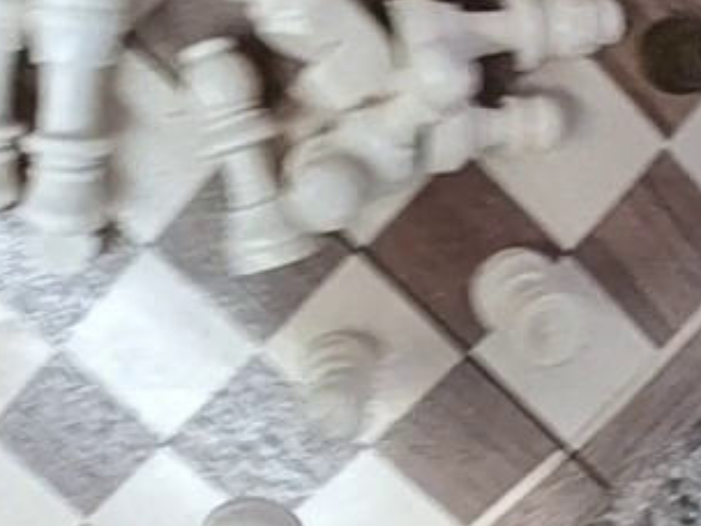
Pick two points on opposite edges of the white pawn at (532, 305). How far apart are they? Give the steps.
Real size ≈ 1.5 cm
Opposite edges: (500, 330), (563, 283)
Apparent size = sqrt((563 - 500)^2 + (330 - 283)^2) = 79 px
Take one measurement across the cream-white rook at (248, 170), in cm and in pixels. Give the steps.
Real size ≈ 4.2 cm
Opposite edges: (211, 39), (276, 265)
Apparent size = sqrt((276 - 211)^2 + (265 - 39)^2) = 235 px
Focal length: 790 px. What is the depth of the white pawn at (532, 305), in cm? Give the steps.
Distance from the camera = focal length * real size / apparent size = 790 * 1.5 / 79 = 15.0 cm
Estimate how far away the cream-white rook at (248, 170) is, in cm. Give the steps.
Distance from the camera = focal length * real size / apparent size = 790 * 4.2 / 235 = 14.1 cm
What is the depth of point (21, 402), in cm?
16.7
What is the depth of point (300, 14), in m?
0.129
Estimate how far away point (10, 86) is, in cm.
14.6
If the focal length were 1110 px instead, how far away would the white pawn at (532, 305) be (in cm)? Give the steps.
Distance from the camera = focal length * real size / apparent size = 1110 * 1.5 / 79 = 21.1 cm
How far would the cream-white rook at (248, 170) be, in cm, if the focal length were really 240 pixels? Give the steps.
Distance from the camera = focal length * real size / apparent size = 240 * 4.2 / 235 = 4.3 cm
